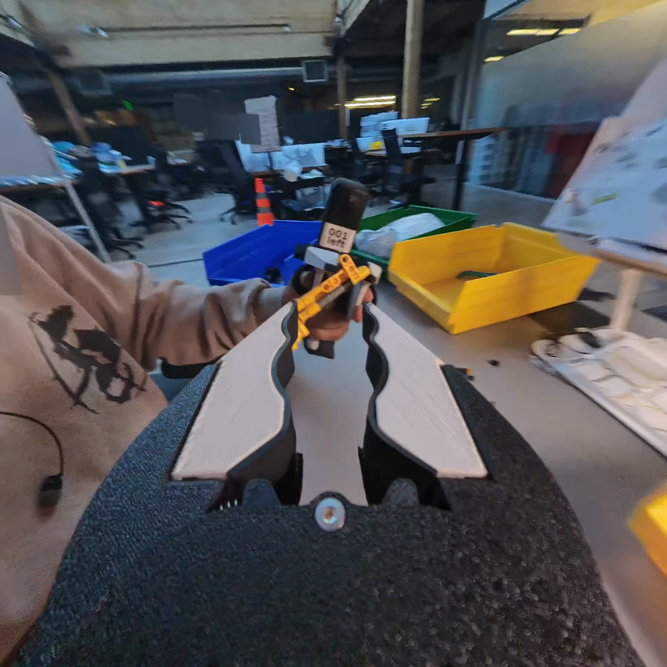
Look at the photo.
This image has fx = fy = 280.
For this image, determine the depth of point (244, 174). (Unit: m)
2.82 m
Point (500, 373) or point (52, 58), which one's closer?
point (500, 373)
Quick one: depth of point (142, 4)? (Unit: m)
4.86 m
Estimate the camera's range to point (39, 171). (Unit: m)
2.17 m
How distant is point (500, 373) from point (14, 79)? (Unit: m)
8.28 m
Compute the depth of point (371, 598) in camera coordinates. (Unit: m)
0.04 m
